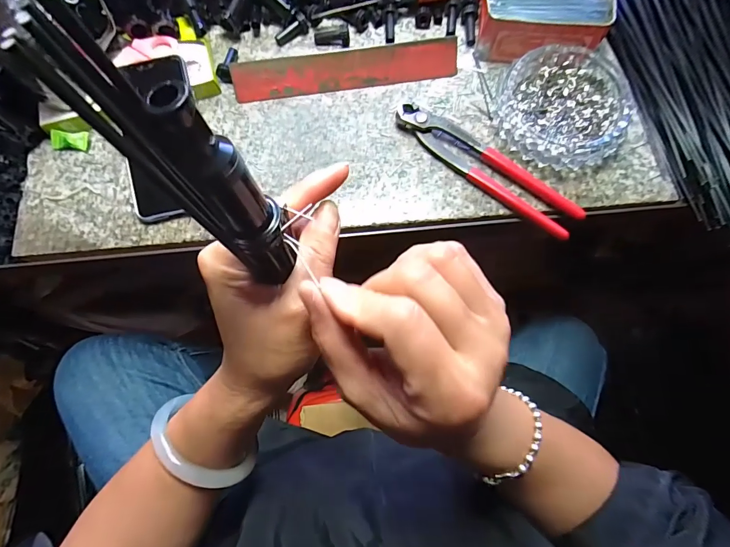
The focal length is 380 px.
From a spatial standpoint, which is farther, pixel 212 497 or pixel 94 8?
pixel 94 8

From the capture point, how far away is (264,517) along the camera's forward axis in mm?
251

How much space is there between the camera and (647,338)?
1056 millimetres

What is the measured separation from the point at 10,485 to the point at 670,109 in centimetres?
156.1

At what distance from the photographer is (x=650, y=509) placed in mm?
241

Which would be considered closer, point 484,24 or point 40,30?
point 40,30

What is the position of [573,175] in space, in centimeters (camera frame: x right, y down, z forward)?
(20.1, -9.5, 36.3)

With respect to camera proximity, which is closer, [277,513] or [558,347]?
[277,513]

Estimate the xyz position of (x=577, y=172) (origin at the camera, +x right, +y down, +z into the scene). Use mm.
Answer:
(205, -98, 363)

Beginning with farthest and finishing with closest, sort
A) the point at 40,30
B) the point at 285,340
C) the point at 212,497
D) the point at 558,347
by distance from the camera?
the point at 558,347, the point at 212,497, the point at 285,340, the point at 40,30

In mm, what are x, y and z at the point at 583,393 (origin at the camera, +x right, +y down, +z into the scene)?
(277, 152, 478)

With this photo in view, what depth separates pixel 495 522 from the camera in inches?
9.53

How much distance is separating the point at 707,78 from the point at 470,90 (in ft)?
0.731

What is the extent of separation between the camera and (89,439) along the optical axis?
415 mm

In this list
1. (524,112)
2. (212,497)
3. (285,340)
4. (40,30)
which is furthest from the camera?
(524,112)

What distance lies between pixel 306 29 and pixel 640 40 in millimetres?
351

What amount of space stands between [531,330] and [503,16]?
37.8 cm

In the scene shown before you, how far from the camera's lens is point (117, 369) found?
0.437 meters

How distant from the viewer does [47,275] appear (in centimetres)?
70.3

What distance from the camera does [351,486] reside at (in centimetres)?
31.2

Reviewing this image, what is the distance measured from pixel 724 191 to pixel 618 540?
30.6 centimetres

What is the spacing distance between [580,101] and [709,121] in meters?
0.115

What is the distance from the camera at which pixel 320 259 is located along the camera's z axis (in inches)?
7.13
